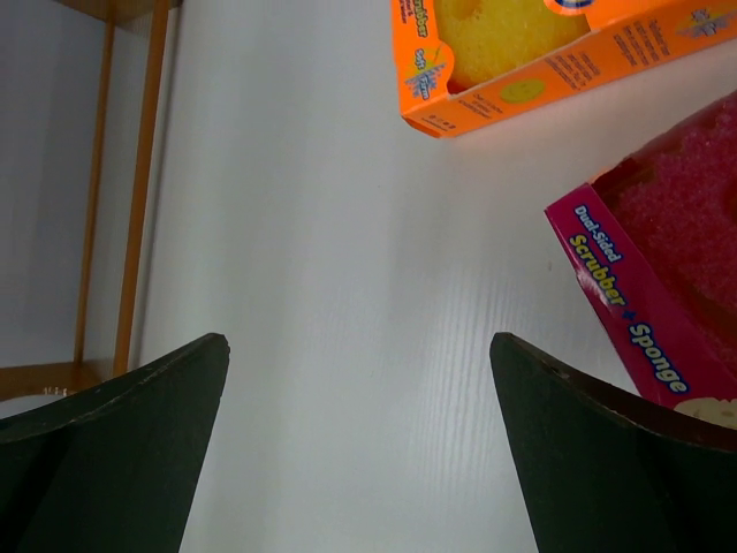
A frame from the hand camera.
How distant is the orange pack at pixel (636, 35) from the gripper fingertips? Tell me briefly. From the end effector fingertips to the orange pack at pixel (636, 35) it is 144 millimeters.
